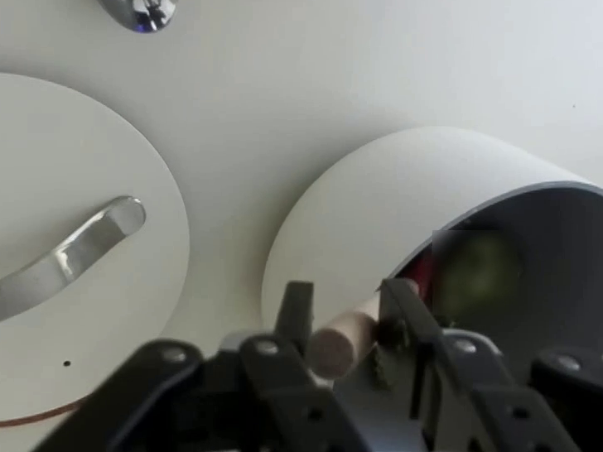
* **the spatula at (339, 349) z-depth:** 16.2 centimetres
* **the spot at pixel (147, 386) depth estimate:** 10.8 centimetres
* **shallower of the broccoli at (479, 273) and the spot at pixel (581, 377):** the spot at pixel (581, 377)
* **range to the spot at pixel (281, 401):** 10.0 centimetres
* **the spot at pixel (489, 419)/the spot at pixel (12, 255) farther from lens:** the spot at pixel (12, 255)
* **camera range to the spot at pixel (205, 238):** 36.9 centimetres
